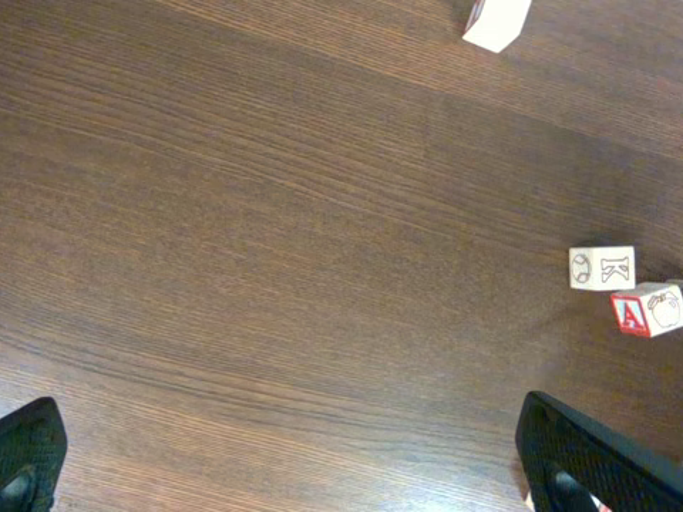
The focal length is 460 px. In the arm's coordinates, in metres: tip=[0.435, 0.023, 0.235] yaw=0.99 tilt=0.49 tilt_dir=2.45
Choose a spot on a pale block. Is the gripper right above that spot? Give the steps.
Pale block: at (649, 306)
Spot straight below the gripper: (273, 314)
Error right in the picture ≈ 0.265 m
Error up in the picture ≈ 0.009 m
Picture right, in the arm's axes = (cos(yaw), sin(yaw)) = (cos(0.99), sin(0.99)) = (0.549, 0.836)
Picture up, in the arm's axes = (-sin(yaw), cos(yaw)) = (-0.836, 0.549)
Move = error right · picture right + error up · picture up = 0.265 · (0.549, 0.836) + 0.009 · (-0.836, 0.549) = (0.138, 0.226) m
Target = tip + move = (0.435, 0.023) + (0.138, 0.226) = (0.573, 0.249) m
Length of the move = √(0.138² + 0.226²) = 0.265 m
Lined up (within 0.02 m)? 0.265 ≥ 0.02, so no
